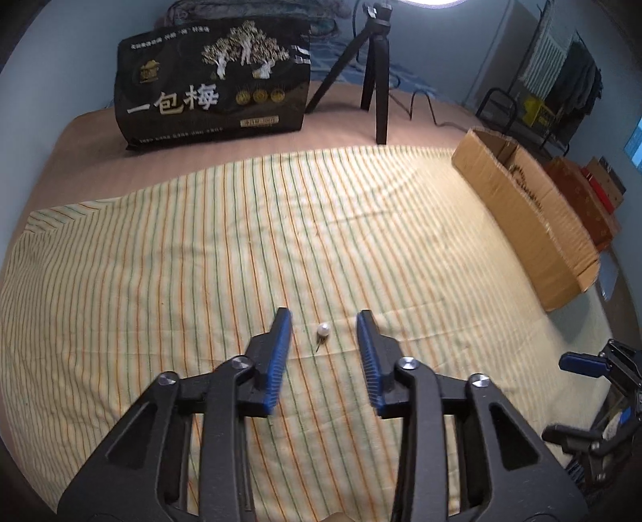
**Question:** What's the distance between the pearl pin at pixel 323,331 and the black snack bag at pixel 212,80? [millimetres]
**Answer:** Looks like 276 millimetres.

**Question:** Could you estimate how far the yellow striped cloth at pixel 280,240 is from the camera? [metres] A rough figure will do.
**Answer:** Roughly 0.19 metres.

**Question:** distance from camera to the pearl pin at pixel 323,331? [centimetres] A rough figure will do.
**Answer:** About 16 centimetres.

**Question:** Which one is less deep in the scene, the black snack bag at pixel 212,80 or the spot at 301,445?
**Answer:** The spot at 301,445 is closer.

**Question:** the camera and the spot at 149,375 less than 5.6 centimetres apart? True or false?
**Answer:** False.

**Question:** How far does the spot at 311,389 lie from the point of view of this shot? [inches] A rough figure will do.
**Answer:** Maybe 5 inches.

